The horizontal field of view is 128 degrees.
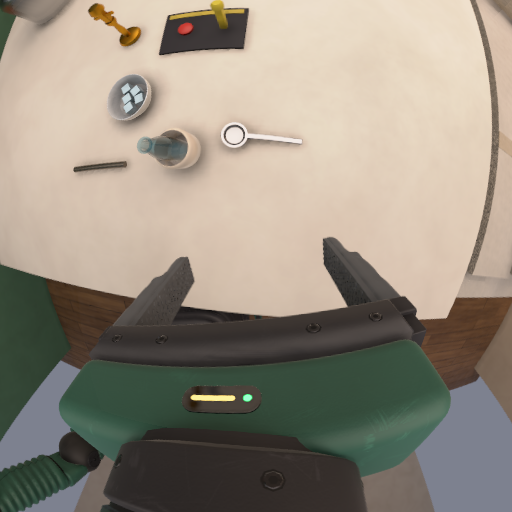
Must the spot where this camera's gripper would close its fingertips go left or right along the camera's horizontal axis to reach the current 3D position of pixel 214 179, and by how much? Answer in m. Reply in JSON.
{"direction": "left", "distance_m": 0.089}

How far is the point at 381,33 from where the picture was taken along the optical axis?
0.303 metres

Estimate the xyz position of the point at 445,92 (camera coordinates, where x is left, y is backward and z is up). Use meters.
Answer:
(-0.497, -0.339, 0.429)

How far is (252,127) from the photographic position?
42.4 centimetres

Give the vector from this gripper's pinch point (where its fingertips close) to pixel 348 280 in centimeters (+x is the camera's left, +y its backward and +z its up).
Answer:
(-5.2, 6.5, -1.0)

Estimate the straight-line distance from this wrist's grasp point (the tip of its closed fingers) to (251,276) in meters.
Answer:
0.365

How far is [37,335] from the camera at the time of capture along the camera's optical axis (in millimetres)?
1356

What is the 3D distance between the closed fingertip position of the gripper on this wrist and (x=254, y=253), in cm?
34.1

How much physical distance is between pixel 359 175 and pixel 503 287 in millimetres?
1380

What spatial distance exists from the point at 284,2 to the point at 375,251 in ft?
2.176

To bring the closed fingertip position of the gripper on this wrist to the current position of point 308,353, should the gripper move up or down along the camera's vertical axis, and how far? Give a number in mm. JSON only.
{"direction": "down", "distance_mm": 22}

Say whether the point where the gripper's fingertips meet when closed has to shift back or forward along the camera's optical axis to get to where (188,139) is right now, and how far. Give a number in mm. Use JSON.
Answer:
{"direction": "forward", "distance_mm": 184}

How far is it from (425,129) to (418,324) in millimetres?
582

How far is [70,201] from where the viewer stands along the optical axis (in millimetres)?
491

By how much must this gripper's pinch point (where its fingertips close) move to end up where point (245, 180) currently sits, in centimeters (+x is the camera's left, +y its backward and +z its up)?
(2.2, -28.1, 16.4)

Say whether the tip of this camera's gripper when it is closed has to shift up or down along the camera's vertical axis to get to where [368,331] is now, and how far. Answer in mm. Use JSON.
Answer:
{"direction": "down", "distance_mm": 18}

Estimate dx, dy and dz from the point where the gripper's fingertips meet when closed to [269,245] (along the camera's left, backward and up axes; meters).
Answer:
(-0.031, -0.332, 0.028)

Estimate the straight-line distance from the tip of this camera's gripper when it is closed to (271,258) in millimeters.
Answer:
345

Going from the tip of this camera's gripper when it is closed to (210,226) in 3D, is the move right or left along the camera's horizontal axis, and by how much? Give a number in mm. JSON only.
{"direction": "left", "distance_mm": 103}

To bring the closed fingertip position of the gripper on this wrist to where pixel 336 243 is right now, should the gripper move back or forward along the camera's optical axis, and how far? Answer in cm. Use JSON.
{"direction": "back", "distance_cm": 2.6}
